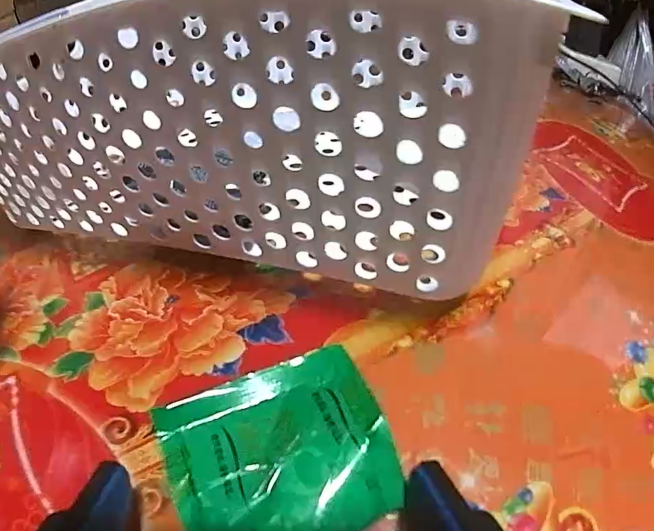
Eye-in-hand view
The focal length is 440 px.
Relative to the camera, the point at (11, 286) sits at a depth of 0.197 m.
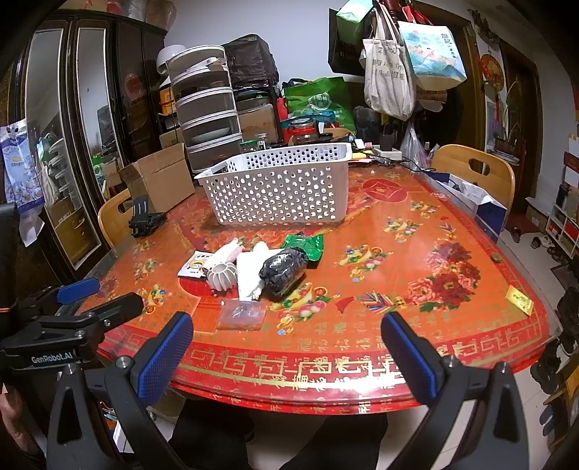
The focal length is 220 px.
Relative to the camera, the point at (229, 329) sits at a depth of 0.248 m.
